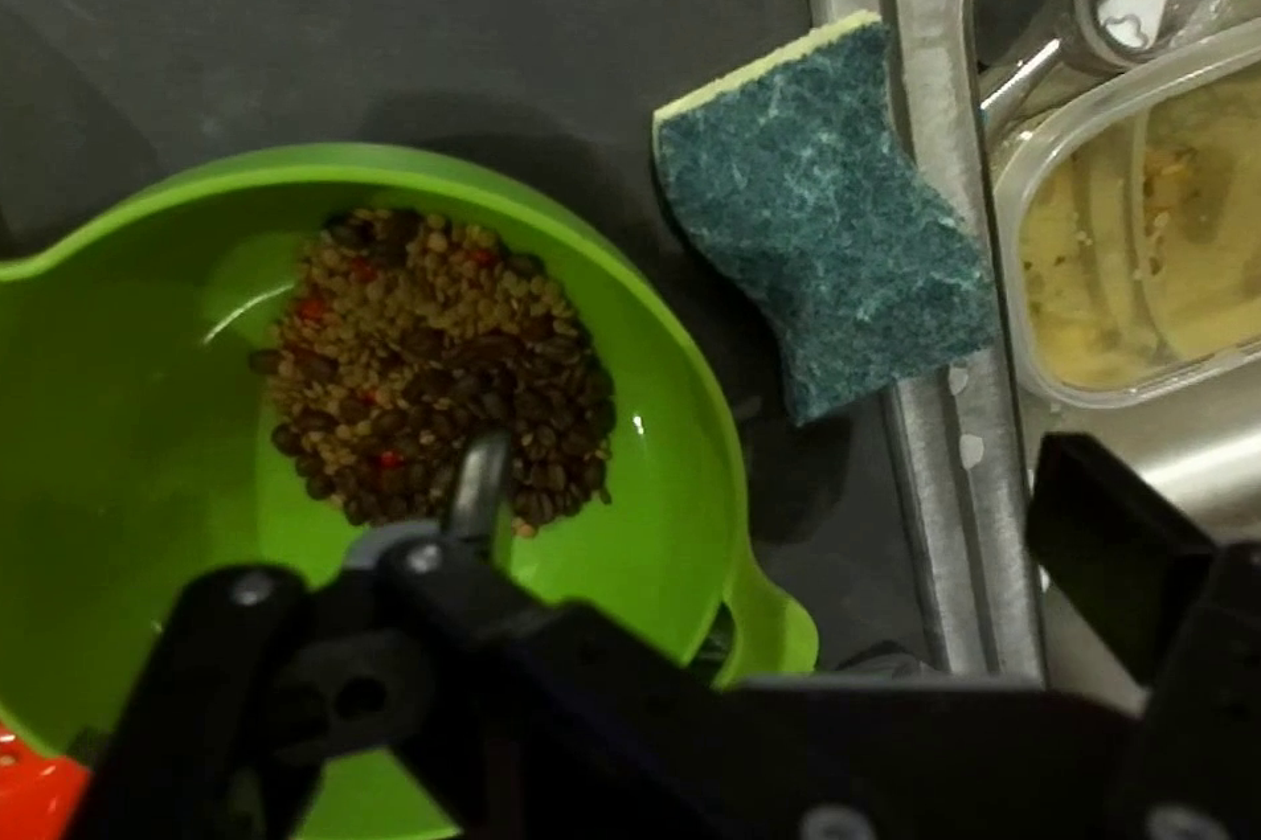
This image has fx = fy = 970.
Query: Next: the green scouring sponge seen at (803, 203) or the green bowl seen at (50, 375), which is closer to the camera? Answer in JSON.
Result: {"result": "green bowl"}
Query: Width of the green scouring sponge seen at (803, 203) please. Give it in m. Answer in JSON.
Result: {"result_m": 0.061}
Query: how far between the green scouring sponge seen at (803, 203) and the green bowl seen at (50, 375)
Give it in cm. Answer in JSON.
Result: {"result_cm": 20.0}
